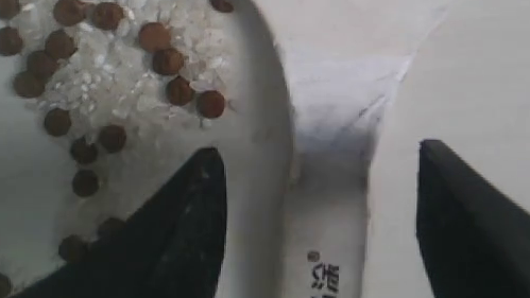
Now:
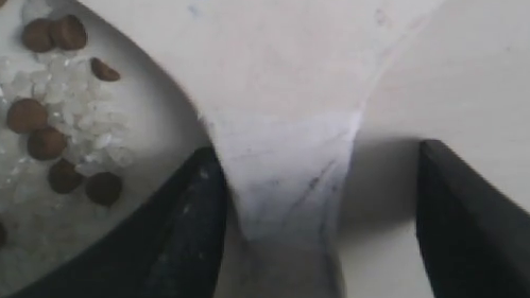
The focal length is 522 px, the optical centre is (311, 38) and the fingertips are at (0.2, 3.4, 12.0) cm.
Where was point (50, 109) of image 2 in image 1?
[173, 33]
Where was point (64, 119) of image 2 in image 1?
[184, 42]
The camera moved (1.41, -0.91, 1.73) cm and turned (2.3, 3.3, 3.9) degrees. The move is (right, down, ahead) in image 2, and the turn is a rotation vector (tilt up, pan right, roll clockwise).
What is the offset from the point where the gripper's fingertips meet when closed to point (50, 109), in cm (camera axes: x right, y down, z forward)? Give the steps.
Match in image 1: (173, 33)
Lens distortion: small
Without the rotation = (173, 33) rotated by (-2.3, -3.3, -3.9) degrees = (141, 65)
Parallax in x = 141 − 50 = 91 px
Pixels from centre = 141 − 311 = -170 px
Depth = (focal length × move right − pixels from centre × move ahead) / parallax = (522 × 1.41 − (-170) × 1.73) / 91 = (736.02 − (-294.1)) / 91 = 1030.12 / 91 = 11.3 cm
Right of the camera = (x − centre x) × depth / focal length = (50 − 311) × 11.3 / 522 = -5.7 cm
Down from the camera = (y − centre y) × depth / focal length = (109 − 38) × 11.3 / 522 = 1.5 cm
Offset = (right, down, depth) − fingertips = (-5.7, 1.5, 11.3) − (0.2, 3.4, 12.0) = (-5.9, -1.9, -0.7) cm
Is that point where the fingertips would close? no
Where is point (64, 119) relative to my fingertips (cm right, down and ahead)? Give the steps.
Match in image 1: (184, 42)
Lens distortion: small
Without the rotation = (184, 42) rotated by (-2.3, -3.3, -3.9) degrees = (153, 73)
Parallax in x = 153 − 64 = 89 px
Pixels from centre = 153 − 311 = -158 px
Depth = (focal length × move right − pixels from centre × move ahead) / parallax = (522 × 1.41 − (-158) × 1.73) / 89 = (736.02 − (-273.34)) / 89 = 1009.36 / 89 = 11.3 cm
Right of the camera = (x − centre x) × depth / focal length = (64 − 311) × 11.3 / 522 = -5.3 cm
Down from the camera = (y − centre y) × depth / focal length = (119 − 38) × 11.3 / 522 = 1.8 cm
Offset = (right, down, depth) − fingertips = (-5.3, 1.8, 11.3) − (0.2, 3.4, 12.0) = (-5.5, -1.6, -0.7) cm
Is that point where the fingertips would close? no
